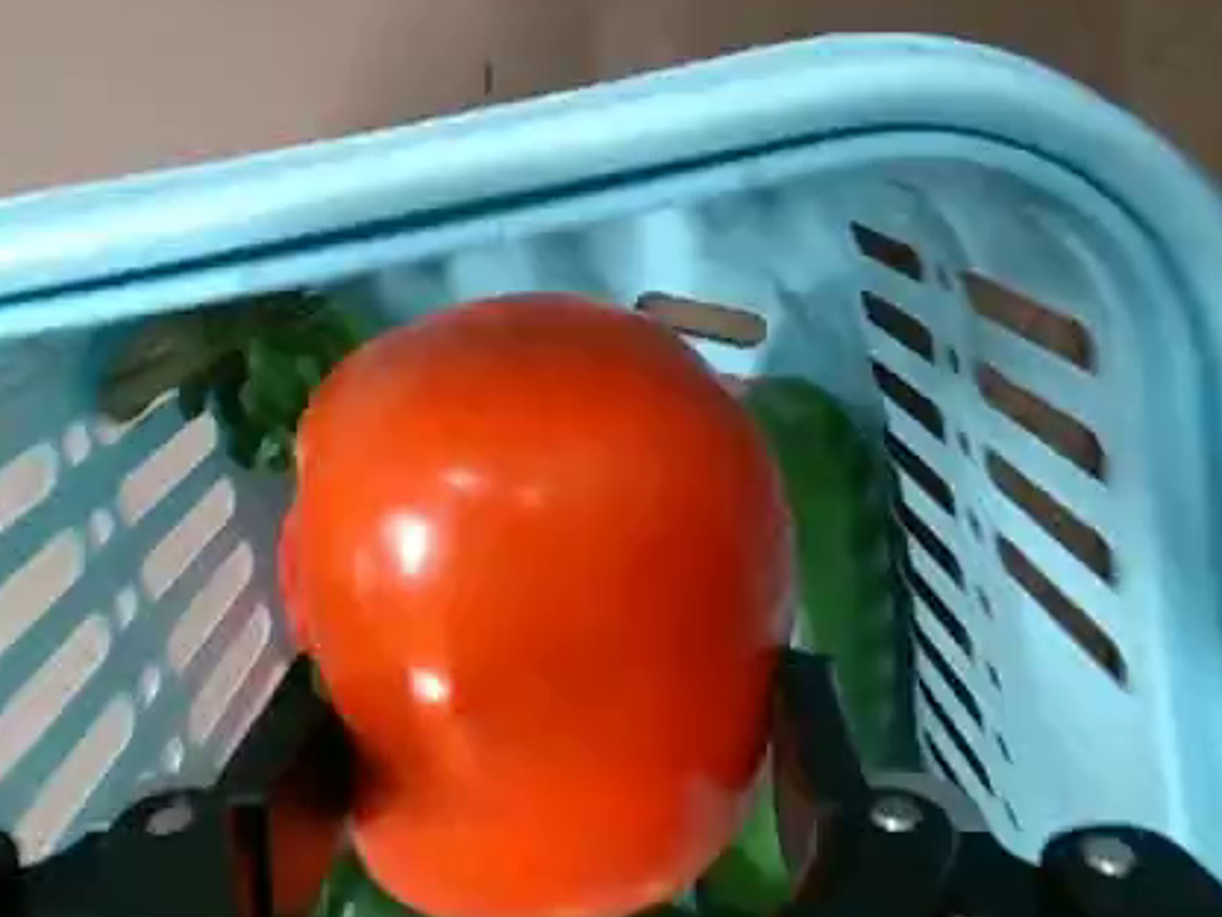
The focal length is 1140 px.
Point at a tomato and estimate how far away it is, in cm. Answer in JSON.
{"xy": [539, 539], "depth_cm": 13.4}
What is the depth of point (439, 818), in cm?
13.9
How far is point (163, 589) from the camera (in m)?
0.230
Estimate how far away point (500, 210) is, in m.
0.126
